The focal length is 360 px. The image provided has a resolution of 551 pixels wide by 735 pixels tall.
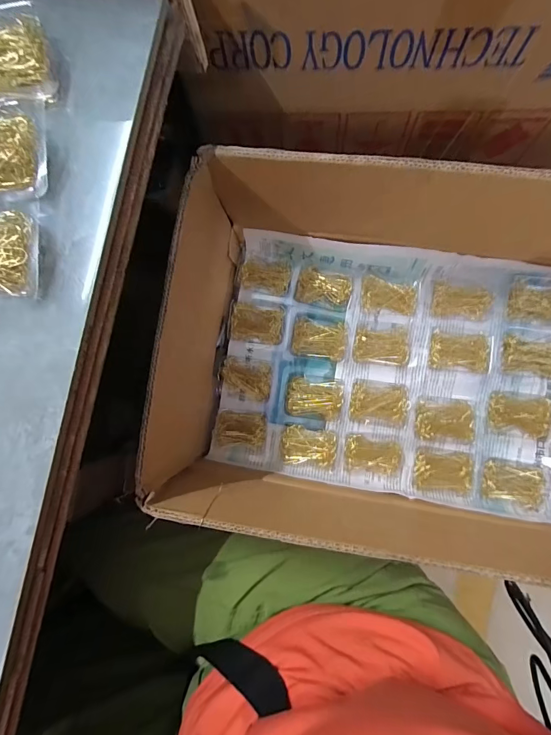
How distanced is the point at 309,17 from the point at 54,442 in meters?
0.38

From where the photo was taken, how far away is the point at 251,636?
34.0 centimetres

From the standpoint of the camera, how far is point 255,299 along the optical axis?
51.7 centimetres

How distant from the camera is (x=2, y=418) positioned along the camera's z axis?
0.24 metres

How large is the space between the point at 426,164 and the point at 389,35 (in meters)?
0.12

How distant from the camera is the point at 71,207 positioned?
24.9 centimetres

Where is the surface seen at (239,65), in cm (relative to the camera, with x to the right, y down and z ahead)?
(-3.5, -28.7, 34.3)

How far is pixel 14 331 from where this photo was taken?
9.74 inches

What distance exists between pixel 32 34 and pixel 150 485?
33.8 cm

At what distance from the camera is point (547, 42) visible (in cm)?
30.3

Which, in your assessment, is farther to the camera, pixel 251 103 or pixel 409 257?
pixel 409 257

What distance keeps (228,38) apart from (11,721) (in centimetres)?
55.7

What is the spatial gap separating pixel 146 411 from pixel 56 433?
7.7 cm

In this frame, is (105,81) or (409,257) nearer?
(105,81)

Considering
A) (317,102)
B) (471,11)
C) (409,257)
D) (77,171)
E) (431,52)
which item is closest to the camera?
(77,171)

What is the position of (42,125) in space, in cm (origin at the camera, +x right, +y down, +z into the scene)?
(-16.1, -16.7, 24.8)

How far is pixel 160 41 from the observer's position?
0.26 metres

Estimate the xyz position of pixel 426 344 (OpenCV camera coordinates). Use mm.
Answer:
(206, -31, 492)

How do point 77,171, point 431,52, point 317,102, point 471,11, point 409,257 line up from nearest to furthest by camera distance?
1. point 77,171
2. point 471,11
3. point 431,52
4. point 317,102
5. point 409,257

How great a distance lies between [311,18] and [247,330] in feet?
1.04

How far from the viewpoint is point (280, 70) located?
1.124ft

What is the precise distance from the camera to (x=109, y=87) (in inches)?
10.05

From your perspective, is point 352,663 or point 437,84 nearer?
point 352,663
